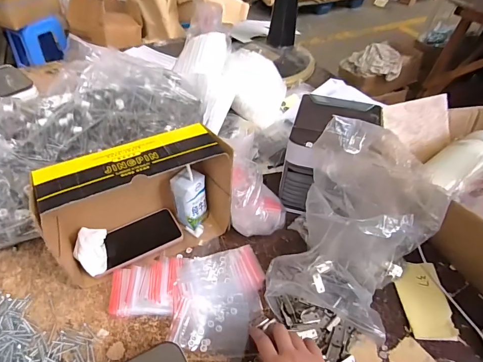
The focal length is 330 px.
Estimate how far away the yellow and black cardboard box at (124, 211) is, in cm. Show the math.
Endpoints: (32, 213), (232, 152)
True size ~ 33.7 cm
Apparent size = sqrt((232 - 32)**2 + (213 - 152)**2) = 209 px
Depth = focal length * true size / apparent size = 330 * 33.7 / 209 = 53.2 cm
